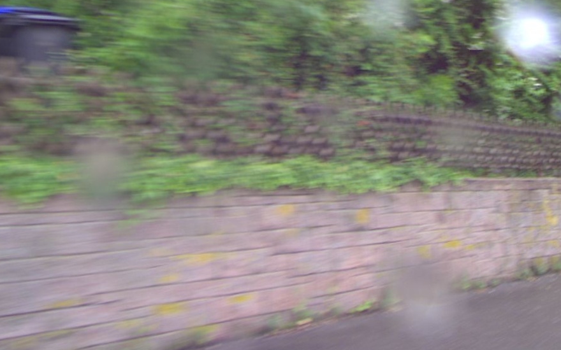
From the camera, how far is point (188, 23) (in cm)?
479

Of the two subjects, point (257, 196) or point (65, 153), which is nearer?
point (65, 153)

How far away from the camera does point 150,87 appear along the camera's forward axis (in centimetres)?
431

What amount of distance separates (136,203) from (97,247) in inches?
14.7

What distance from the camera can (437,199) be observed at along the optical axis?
21.2 ft

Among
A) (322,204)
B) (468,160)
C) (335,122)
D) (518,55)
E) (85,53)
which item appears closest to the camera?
(85,53)

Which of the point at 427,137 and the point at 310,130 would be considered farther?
the point at 427,137

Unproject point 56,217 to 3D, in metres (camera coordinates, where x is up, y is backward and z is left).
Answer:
(-0.25, -3.84, 1.36)

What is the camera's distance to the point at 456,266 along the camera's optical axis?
6.63 metres

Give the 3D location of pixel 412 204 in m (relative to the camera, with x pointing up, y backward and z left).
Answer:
(-0.28, -6.19, -1.28)

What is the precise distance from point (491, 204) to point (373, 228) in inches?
83.0

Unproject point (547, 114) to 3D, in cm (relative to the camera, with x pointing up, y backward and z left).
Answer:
(92, -999, -420)

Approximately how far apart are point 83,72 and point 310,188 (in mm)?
2038

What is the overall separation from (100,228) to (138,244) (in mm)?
287

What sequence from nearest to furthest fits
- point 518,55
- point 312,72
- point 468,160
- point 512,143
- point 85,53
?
point 85,53 < point 312,72 < point 512,143 < point 468,160 < point 518,55

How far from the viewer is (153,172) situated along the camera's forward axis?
4.23 m

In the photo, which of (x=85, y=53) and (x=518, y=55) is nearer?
(x=85, y=53)

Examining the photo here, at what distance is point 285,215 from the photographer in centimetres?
503

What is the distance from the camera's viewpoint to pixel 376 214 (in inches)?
228

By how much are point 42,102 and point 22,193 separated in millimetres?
559

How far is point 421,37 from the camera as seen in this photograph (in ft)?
24.2

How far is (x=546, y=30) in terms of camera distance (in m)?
9.45

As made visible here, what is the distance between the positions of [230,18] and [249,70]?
427 mm
